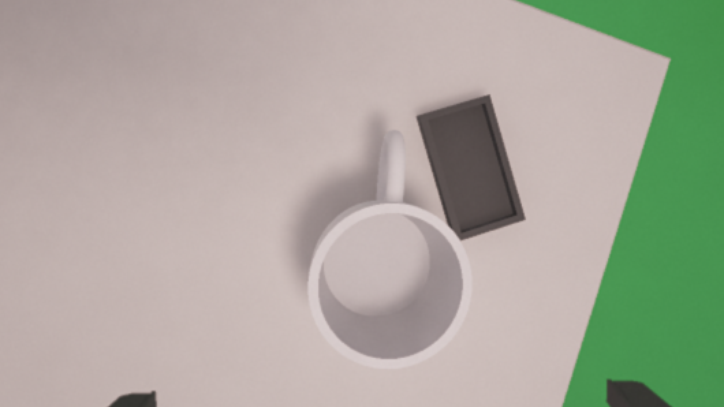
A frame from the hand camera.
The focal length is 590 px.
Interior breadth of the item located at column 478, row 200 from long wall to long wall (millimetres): 38
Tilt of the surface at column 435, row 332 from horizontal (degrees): 88
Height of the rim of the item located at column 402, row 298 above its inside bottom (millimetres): 66
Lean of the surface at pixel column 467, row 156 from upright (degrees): 90
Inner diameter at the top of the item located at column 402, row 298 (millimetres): 77
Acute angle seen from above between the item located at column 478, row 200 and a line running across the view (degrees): 73
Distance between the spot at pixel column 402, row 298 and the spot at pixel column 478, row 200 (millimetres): 80
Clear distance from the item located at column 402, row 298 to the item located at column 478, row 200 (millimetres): 11
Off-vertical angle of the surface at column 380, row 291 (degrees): 90
